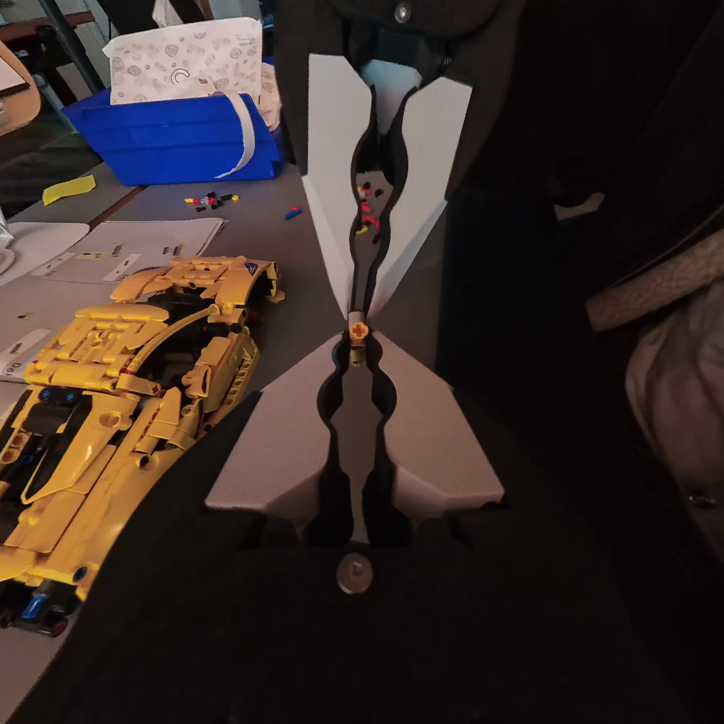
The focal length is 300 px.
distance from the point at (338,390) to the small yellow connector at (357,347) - 1.4 inches
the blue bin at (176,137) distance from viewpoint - 16.5 inches
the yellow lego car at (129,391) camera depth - 6.6 inches
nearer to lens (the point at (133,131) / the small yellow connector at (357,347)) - The small yellow connector at (357,347)
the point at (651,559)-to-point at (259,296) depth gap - 6.6 inches
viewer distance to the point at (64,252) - 15.1 inches
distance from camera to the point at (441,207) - 5.1 inches
